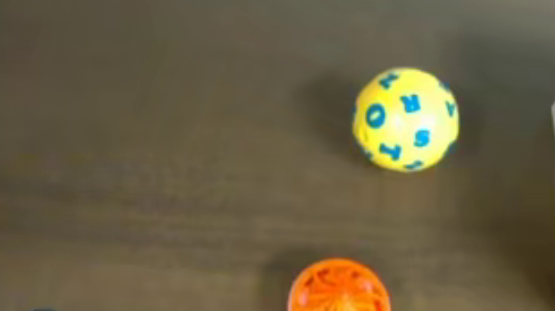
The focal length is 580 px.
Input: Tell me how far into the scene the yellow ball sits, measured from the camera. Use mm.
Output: That's 334 millimeters.
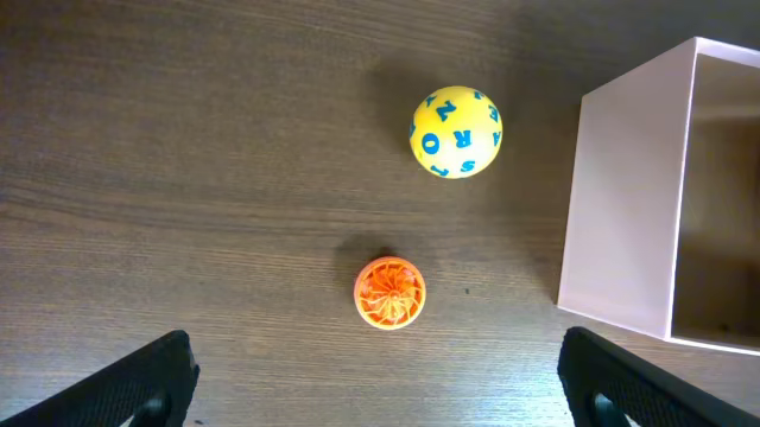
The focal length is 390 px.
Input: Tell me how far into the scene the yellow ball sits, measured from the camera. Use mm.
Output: That's 252 millimeters.
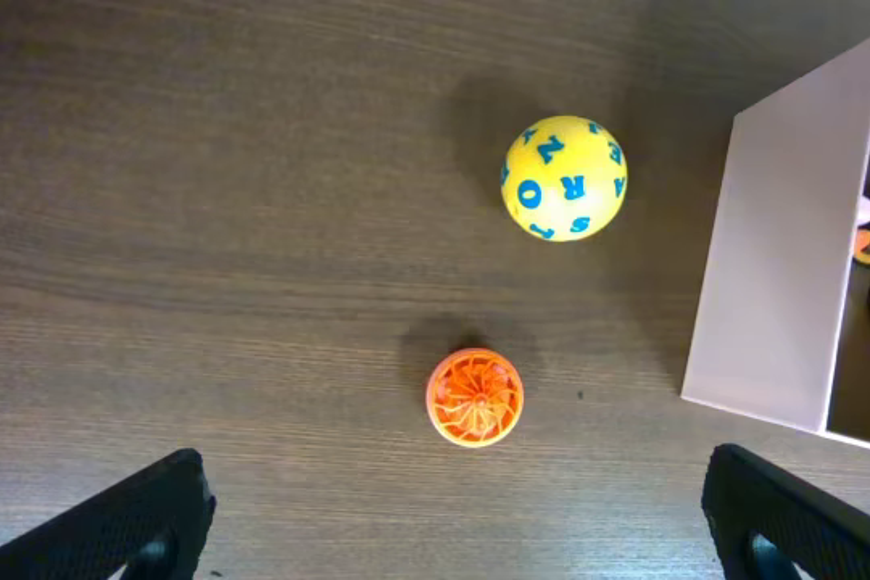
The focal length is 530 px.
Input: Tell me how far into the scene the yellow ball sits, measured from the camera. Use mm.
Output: That's 252 millimeters.
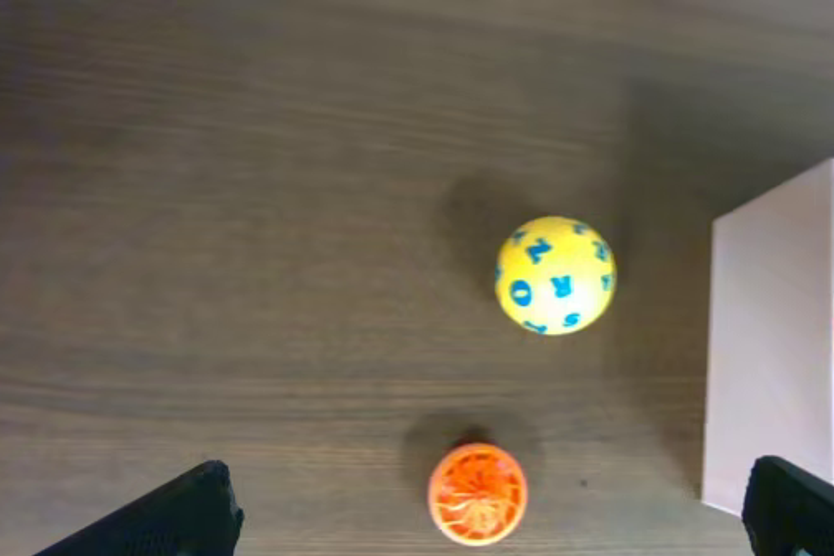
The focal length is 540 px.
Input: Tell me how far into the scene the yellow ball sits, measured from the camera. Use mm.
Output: That's 274 millimeters.
